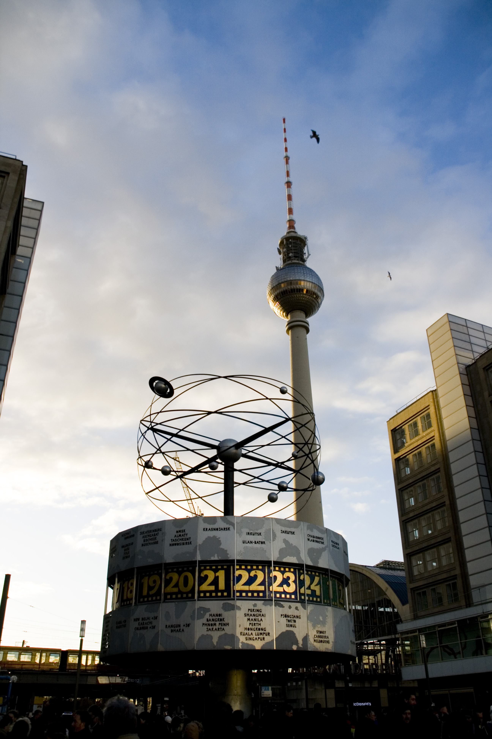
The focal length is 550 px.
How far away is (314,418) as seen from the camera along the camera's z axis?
819 inches

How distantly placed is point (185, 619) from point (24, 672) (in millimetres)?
47941

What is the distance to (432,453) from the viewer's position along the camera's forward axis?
52531 millimetres

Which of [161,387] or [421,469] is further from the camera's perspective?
[421,469]

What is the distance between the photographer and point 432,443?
174ft

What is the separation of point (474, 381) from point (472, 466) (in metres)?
7.87

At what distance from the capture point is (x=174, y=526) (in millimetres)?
19938

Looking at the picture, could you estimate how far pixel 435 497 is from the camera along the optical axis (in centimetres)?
5069

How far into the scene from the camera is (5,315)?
56500mm

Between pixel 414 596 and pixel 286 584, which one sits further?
pixel 414 596

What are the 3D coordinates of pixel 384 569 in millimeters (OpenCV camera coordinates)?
(19540, 28242, 78000)

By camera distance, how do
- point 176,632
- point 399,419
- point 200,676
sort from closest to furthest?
1. point 176,632
2. point 200,676
3. point 399,419

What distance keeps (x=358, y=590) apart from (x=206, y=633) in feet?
205

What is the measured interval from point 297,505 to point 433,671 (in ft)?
83.7

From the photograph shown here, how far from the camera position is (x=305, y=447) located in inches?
2469

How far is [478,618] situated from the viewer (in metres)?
41.7

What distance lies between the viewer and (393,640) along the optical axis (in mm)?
66750

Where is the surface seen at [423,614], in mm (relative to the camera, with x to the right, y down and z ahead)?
(15902, 21846, 49312)

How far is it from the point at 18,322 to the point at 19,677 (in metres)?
35.7

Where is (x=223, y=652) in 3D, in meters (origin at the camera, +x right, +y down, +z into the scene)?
(-0.76, 9.36, 18.28)

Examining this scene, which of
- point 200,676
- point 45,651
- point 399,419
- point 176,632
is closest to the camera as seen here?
point 176,632

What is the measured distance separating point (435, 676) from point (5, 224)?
46.6m
